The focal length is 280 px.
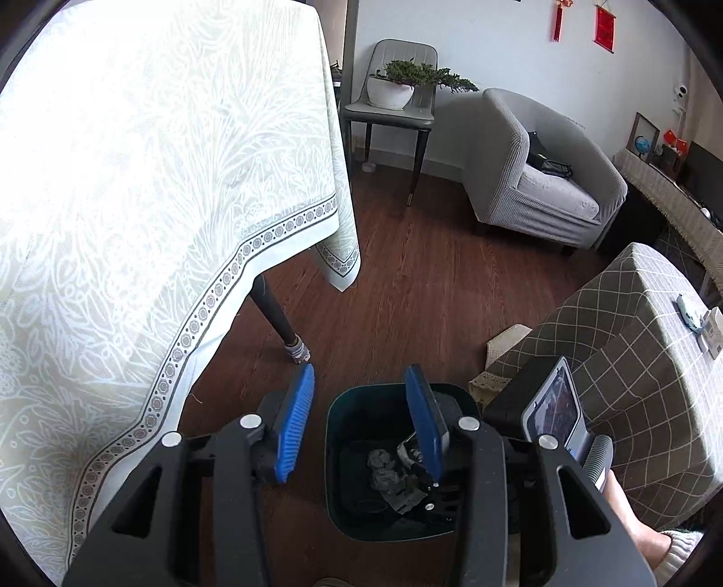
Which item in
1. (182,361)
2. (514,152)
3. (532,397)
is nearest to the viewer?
(532,397)

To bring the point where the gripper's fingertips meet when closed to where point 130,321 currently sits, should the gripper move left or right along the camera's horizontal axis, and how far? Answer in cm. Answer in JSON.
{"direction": "left", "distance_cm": 13.2}

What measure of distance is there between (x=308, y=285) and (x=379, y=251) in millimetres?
303

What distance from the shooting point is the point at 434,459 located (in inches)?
2.81

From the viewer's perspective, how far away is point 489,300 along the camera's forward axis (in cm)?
89.2

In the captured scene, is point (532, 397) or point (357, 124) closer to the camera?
point (532, 397)

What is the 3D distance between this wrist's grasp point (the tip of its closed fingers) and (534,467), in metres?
0.09

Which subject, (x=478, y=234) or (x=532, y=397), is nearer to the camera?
(x=532, y=397)

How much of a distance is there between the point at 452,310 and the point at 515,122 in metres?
0.73

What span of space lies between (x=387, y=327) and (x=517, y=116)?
128.8 cm

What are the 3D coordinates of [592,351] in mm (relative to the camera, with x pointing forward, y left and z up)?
(336, -390, -88)

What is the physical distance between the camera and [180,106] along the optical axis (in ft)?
0.36

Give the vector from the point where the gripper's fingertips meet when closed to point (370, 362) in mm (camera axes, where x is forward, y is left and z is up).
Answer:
(585, -29, -131)

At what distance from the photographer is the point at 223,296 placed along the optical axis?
0.22m

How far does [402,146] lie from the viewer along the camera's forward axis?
1480 mm

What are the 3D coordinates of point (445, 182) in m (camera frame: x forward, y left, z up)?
(1.501, -0.516, 0.699)

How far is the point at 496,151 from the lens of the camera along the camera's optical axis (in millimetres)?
849

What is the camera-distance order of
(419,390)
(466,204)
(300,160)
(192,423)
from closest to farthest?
(419,390), (300,160), (192,423), (466,204)

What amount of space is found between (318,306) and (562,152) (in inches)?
56.21

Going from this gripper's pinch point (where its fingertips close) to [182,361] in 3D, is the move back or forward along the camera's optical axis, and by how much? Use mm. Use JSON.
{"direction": "forward", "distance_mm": 46}

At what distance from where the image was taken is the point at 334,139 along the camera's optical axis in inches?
11.65

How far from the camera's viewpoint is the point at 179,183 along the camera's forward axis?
0.14m

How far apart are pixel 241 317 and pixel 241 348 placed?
4.29 inches

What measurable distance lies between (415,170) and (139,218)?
4.012 ft

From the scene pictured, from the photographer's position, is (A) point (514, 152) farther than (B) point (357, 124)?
No

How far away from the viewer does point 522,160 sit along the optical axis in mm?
780

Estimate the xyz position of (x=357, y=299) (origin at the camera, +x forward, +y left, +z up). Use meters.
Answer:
(0.858, 0.005, 0.000)
